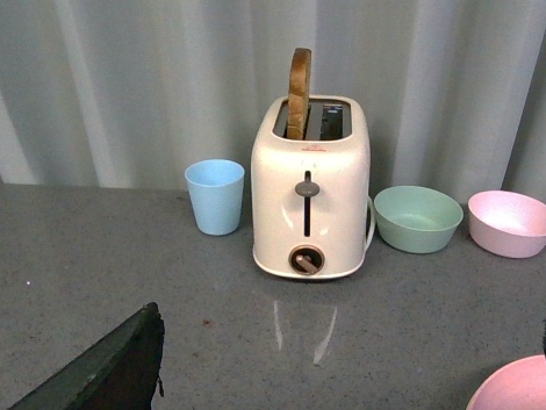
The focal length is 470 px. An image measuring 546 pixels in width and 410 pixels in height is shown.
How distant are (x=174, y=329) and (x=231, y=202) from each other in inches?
7.62

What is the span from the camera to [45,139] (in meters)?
0.765

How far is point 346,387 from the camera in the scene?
16.47 inches

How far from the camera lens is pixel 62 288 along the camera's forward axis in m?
0.556

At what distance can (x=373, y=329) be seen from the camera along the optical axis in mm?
483

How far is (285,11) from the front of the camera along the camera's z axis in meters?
0.615

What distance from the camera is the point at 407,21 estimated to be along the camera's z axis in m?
0.593

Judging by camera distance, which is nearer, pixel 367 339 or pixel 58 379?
pixel 58 379

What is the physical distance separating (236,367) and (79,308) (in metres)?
0.200

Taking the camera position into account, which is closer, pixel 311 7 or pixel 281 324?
pixel 281 324

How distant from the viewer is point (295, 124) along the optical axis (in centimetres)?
53.3

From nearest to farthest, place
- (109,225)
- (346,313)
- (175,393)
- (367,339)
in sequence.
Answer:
(175,393), (367,339), (346,313), (109,225)

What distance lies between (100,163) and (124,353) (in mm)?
719

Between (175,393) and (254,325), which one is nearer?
(175,393)

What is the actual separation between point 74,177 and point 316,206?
491 millimetres

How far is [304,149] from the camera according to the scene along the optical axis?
47.8 centimetres

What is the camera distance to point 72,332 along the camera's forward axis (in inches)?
19.36

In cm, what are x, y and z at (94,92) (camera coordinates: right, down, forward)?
(-24.9, -15.8, 67.8)

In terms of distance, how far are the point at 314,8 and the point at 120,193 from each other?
41.6cm

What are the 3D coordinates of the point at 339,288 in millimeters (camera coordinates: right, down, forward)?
(80, 100, 546)

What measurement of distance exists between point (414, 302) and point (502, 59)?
33.6 cm

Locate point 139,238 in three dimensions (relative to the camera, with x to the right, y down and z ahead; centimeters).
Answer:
(-18.0, 4.7, 64.9)

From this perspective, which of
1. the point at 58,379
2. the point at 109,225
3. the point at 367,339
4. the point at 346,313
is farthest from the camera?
the point at 109,225
